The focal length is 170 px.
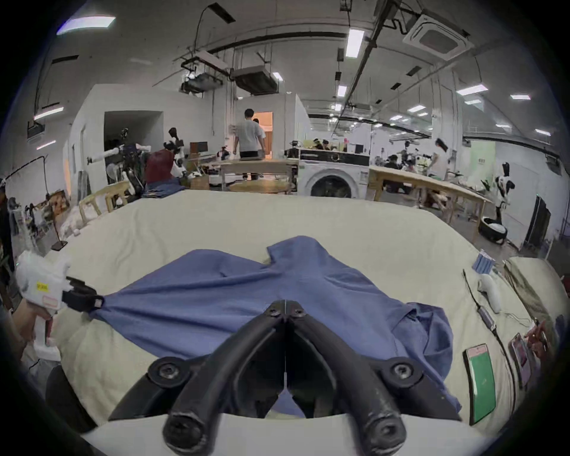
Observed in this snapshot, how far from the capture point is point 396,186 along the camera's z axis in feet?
13.19

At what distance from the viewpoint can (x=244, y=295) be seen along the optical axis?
28.3 centimetres

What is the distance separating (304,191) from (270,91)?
577.9 cm

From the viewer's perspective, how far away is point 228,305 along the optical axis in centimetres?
26.1

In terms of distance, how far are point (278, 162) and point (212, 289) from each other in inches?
51.09

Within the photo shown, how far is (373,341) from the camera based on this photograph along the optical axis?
7.14 inches

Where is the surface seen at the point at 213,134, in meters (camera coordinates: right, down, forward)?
(-2.602, -3.438, 5.221)

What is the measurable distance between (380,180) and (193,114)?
19.882ft

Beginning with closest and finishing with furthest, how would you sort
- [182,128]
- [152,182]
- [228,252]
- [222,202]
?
[228,252]
[222,202]
[152,182]
[182,128]

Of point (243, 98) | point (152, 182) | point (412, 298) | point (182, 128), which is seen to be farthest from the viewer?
point (243, 98)

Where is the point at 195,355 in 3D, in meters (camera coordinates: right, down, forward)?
(-0.124, 0.176, 0.169)

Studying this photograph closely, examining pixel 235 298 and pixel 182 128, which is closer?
pixel 235 298

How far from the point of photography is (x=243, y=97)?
204.06 inches

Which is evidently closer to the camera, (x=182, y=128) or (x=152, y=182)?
(x=152, y=182)

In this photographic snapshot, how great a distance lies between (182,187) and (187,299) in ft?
3.78

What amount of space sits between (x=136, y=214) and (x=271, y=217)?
72.8cm

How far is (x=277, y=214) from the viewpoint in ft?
2.28

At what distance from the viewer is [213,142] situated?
5342 millimetres

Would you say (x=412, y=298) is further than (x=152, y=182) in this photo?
No

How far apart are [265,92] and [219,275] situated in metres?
6.76

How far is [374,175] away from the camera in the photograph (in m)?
1.27

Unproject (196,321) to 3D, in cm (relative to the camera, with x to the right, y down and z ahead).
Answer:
(-14.0, 14.9, 21.8)

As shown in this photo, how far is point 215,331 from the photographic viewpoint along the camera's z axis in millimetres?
213
